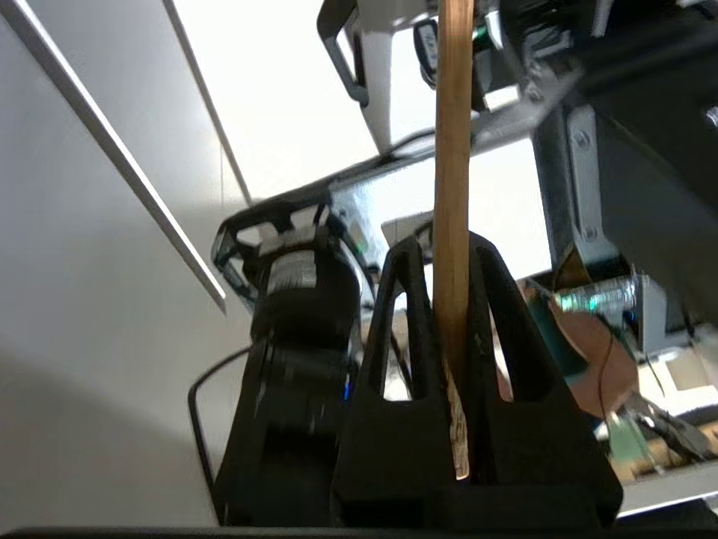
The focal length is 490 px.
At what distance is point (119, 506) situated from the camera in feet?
1.226

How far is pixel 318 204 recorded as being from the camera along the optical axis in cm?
40.1

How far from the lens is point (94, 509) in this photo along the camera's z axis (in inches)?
13.37

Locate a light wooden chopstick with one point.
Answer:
(454, 149)

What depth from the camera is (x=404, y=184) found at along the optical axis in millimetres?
388

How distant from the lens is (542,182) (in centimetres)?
36.5

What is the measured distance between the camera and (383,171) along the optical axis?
38.6 centimetres

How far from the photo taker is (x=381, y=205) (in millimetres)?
399

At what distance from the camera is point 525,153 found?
356 mm
